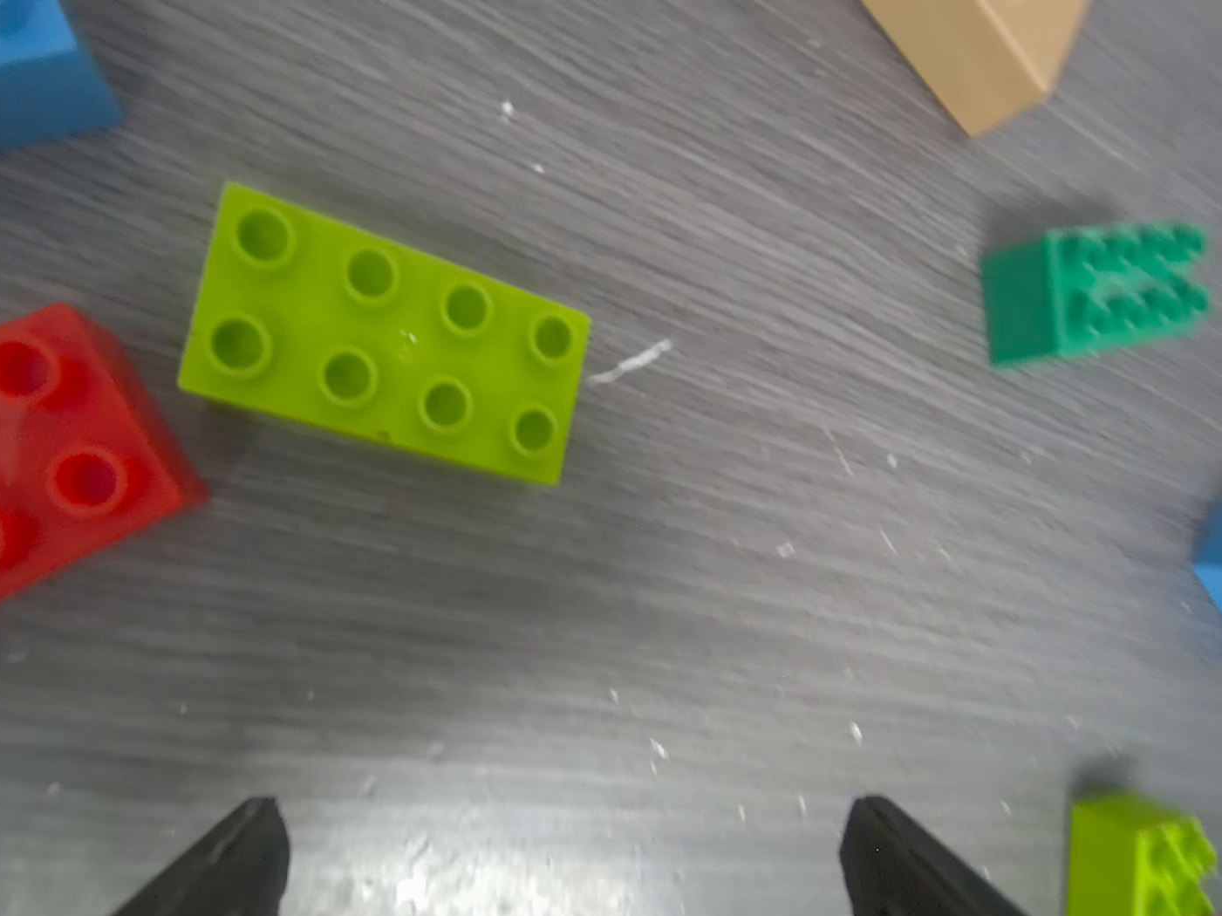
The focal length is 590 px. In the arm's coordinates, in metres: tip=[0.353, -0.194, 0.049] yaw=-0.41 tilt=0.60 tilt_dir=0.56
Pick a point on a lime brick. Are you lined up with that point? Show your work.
Lime brick: at (349, 336)
Spot straight below the gripper: (498, 756)
Error right in the image ≈ -0.031 m
Error up in the image ≈ 0.076 m
Image right, in the arm's axes = (cos(yaw), sin(yaw)) = (cos(-0.41), sin(-0.41)) = (0.917, -0.399)
Image up, in the arm's axes = (-sin(yaw), cos(yaw)) = (0.399, 0.917)
Move = error right × image right + error up × image up = -0.031 × (0.917, -0.399) + 0.076 × (0.399, 0.917) = (0.002, 0.082) m
Target = tip + move = (0.353, -0.194) + (0.002, 0.082) = (0.355, -0.112) m
Length of the move = √(0.002² + 0.082²) = 0.082 m
Lined up (within 0.02 m)? 0.082 ≥ 0.02, so no
